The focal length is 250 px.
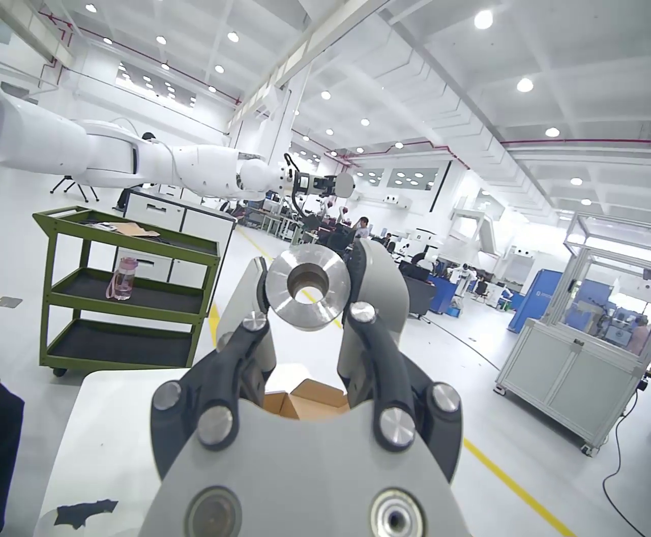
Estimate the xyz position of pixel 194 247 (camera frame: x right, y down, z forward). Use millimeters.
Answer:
(-660, -59, 1288)

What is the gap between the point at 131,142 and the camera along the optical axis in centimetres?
44.3

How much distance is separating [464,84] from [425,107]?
26.11 inches

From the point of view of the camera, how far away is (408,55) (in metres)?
3.25

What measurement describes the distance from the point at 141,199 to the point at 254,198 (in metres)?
1.43

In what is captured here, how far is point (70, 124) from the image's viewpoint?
349 mm

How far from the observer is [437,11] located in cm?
278.3

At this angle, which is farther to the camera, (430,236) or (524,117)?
(524,117)

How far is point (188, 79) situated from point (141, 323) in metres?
7.33

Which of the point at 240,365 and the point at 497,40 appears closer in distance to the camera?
the point at 240,365

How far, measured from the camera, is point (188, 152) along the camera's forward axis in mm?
500

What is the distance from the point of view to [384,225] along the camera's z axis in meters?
6.41

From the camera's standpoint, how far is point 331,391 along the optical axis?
2.140 ft

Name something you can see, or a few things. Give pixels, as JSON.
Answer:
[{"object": "silver metal cylinder", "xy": [308, 286]}]

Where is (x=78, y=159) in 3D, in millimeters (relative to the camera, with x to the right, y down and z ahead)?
(-387, -161, 369)

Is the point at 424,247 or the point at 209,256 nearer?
the point at 209,256

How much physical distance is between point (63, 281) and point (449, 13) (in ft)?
14.98

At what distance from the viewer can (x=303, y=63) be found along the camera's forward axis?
12.427 feet
